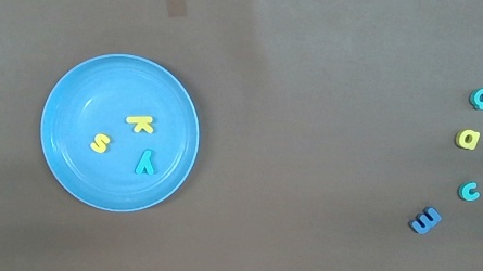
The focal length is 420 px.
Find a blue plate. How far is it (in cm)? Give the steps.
Location: (131, 171)
Edges: (41, 132), (198, 132)
Apparent span = 198 - 41 = 157 px
Physical span ≈ 19.6 cm
Distance = focal length · physical span / apparent span = 420 · 19.6 / 157 = 52.4 cm
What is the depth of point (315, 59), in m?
0.536
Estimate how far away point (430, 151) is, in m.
0.559
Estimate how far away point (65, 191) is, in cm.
56.5
